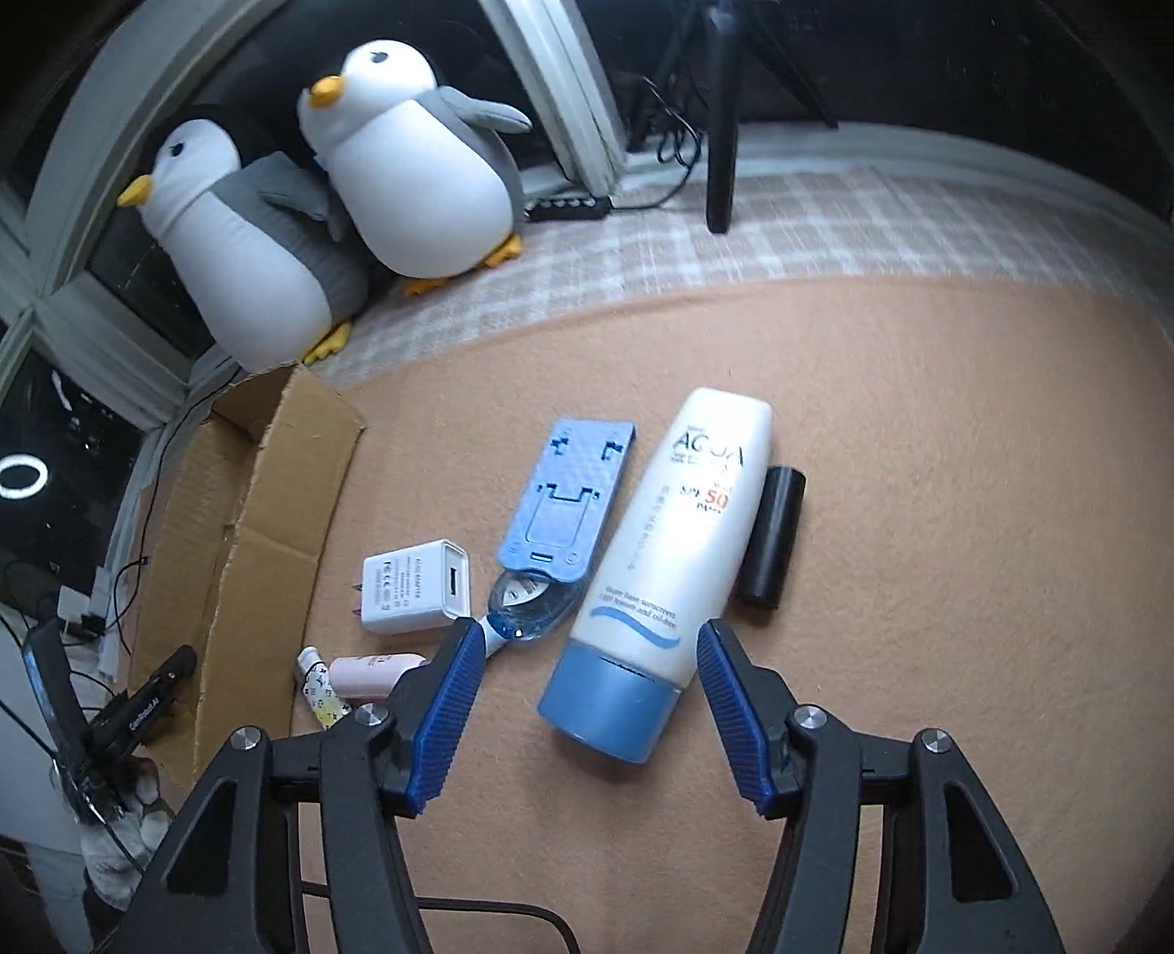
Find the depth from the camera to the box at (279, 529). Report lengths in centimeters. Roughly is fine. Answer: Approximately 20 cm.
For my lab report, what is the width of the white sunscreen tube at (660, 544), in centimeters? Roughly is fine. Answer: I'd estimate 4 cm.
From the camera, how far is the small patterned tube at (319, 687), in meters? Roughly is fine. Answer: Roughly 0.19 m.
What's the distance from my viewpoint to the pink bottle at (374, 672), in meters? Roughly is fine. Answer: 0.18 m or so.
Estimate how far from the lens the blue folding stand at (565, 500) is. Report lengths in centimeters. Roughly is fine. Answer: Around 18 cm.
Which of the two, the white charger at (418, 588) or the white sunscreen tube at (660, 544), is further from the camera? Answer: The white charger, by depth.
